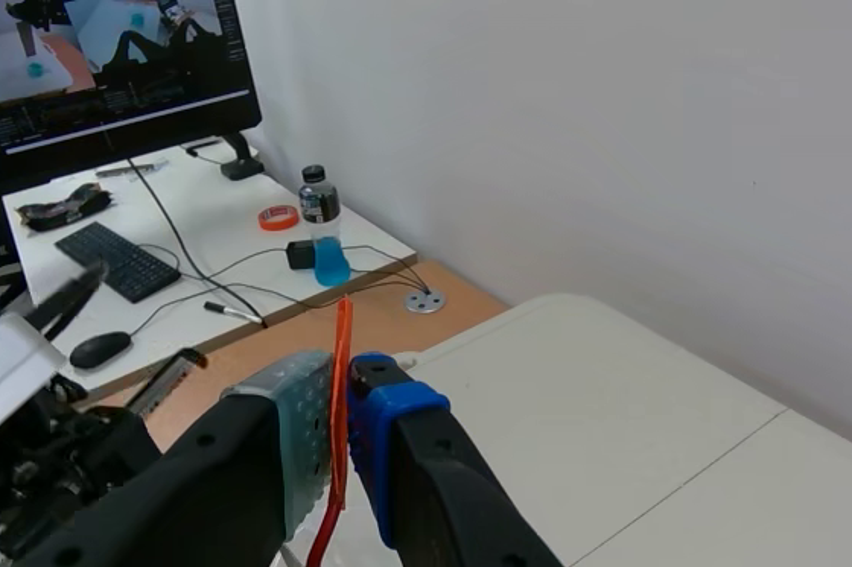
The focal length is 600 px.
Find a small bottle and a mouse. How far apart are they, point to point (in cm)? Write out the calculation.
Small bottle: at (314, 198), depth ≈ 103.8 cm
Mouse: at (99, 350), depth ≈ 102.9 cm
Gap across the image ≈ 45.8 cm
Depth gap = 103.8 - 102.9 = 0.9 cm
Total distance = √(gap across the image² + depth gap²) = √(45.8² + 0.9²) = 45.8 cm
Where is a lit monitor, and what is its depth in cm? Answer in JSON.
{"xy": [85, 61], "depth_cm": 119.4}
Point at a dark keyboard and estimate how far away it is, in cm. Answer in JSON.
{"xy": [123, 262], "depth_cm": 128.2}
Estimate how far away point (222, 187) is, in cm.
158.3
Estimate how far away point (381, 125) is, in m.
1.15
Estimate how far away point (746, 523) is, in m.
0.44
